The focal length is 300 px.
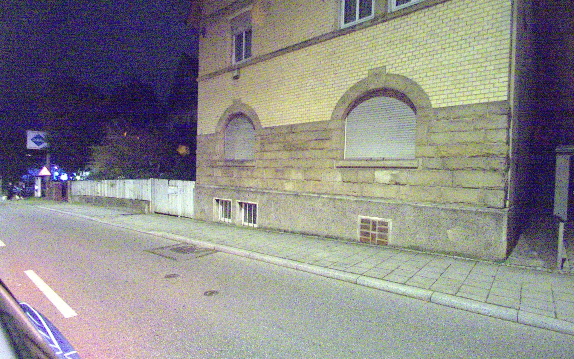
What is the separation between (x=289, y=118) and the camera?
802cm

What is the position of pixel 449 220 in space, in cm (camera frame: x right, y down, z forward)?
(303, 73, 542)

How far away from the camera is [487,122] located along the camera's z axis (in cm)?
510

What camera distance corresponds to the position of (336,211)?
698cm

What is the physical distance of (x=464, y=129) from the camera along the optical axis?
17.5 ft

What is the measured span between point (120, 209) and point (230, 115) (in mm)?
9302

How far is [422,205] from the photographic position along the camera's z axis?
5.73 m

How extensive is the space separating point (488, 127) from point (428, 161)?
42.5 inches

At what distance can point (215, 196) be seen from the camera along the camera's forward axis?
10083 mm

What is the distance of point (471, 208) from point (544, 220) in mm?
5736

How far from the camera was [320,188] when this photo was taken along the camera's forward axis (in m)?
7.38

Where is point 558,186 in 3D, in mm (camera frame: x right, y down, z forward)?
(9078, 251, 9814)

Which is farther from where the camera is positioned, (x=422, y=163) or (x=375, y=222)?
(x=375, y=222)

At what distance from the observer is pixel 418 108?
6.05 meters

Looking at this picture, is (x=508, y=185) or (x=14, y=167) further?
(x=14, y=167)

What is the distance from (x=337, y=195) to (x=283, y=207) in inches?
66.6

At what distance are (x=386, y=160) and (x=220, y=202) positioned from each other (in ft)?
19.6

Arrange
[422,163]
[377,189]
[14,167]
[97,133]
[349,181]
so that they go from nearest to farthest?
[422,163]
[377,189]
[349,181]
[97,133]
[14,167]

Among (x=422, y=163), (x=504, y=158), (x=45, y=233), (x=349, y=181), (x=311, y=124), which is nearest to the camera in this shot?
(x=504, y=158)

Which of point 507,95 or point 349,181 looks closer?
point 507,95

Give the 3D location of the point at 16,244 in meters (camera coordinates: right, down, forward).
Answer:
(-6.57, 1.59, 7.38)

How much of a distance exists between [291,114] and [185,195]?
19.2 ft

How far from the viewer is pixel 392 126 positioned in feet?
21.1
